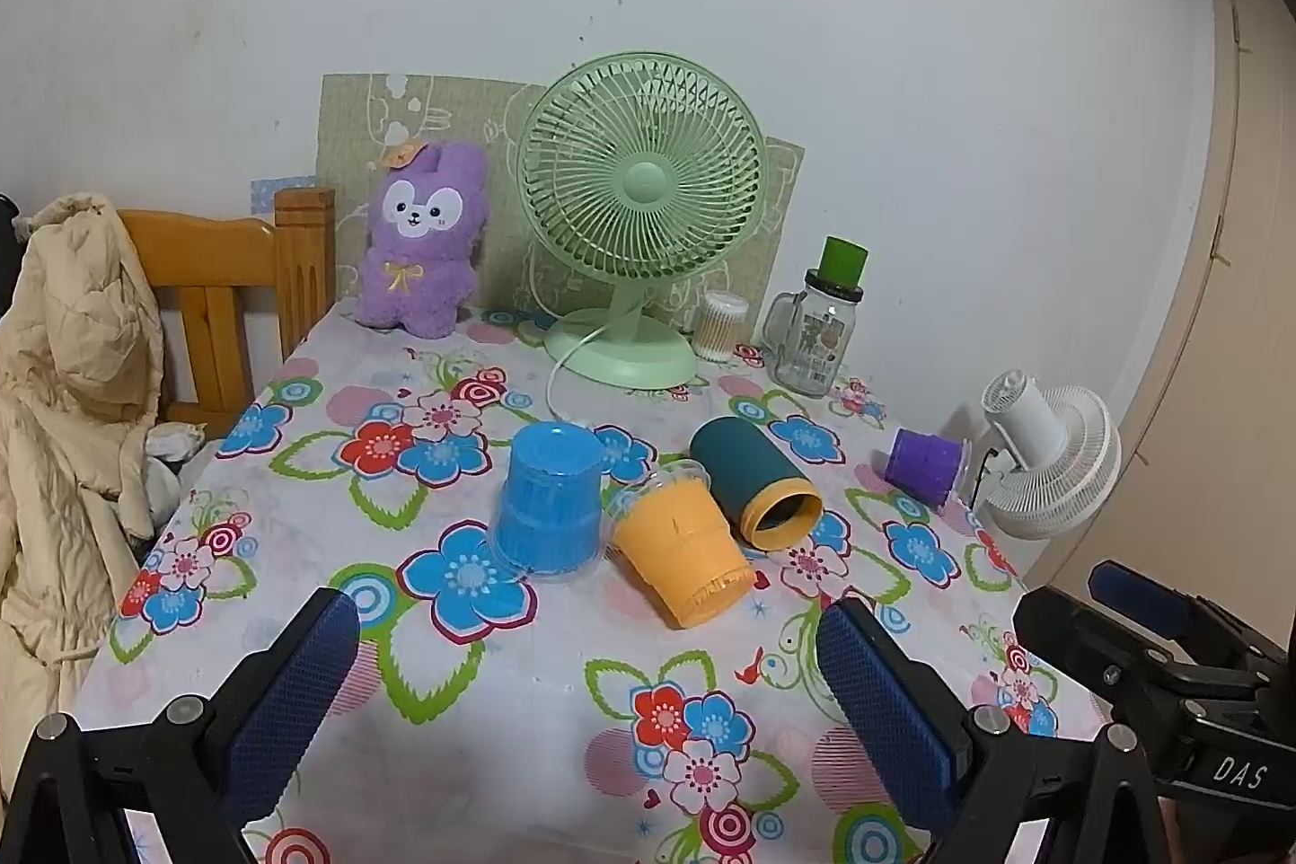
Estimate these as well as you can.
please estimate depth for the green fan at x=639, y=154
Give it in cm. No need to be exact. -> Approx. 40 cm
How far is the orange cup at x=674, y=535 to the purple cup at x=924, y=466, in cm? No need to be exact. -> Approx. 31 cm
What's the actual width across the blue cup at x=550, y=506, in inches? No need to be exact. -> Approx. 2 in
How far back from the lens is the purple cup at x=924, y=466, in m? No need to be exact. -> Approx. 0.46 m
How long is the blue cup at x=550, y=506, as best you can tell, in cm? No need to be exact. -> Approx. 9 cm
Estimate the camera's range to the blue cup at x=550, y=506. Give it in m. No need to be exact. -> Approx. 0.31 m
